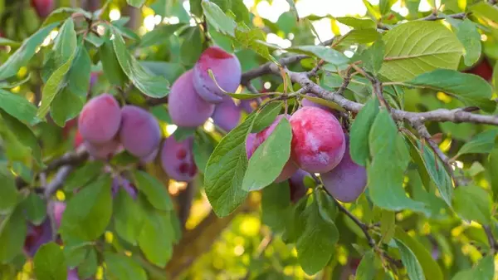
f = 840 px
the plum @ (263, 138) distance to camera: 56 centimetres
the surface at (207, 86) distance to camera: 72 centimetres
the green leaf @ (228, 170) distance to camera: 57 centimetres
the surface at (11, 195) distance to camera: 81 centimetres
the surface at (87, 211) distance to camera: 79 centimetres
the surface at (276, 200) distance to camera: 74 centimetres
